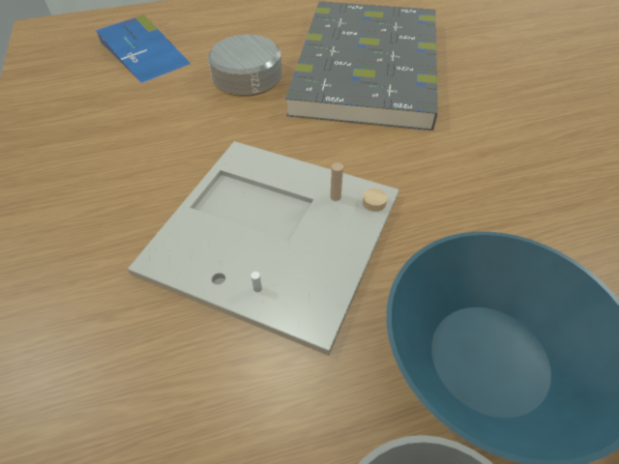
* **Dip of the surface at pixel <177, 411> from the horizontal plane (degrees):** 0 deg
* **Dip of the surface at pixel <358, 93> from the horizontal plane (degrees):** 0 deg
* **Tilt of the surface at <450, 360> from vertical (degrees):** 90 deg
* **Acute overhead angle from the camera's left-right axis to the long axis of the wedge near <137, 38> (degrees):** 51 deg
